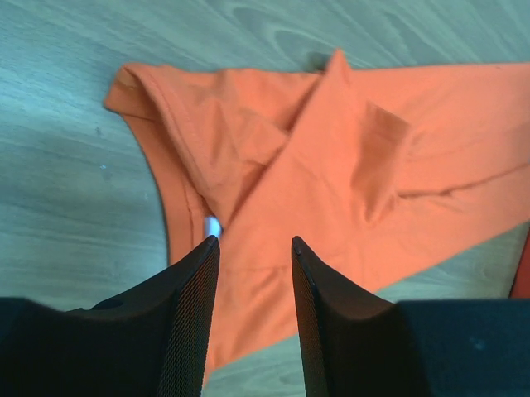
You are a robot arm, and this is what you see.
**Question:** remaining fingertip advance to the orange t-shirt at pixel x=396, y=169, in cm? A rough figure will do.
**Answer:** 13

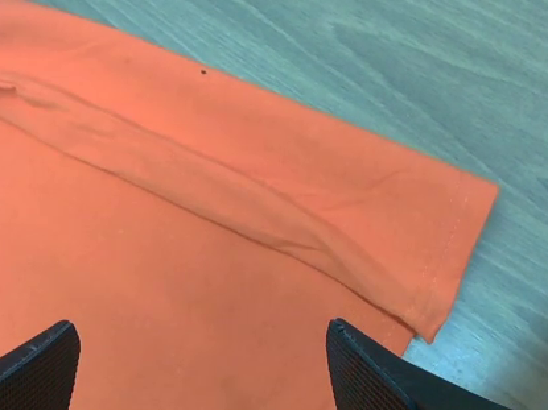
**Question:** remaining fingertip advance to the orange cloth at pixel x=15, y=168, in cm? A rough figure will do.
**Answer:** 16

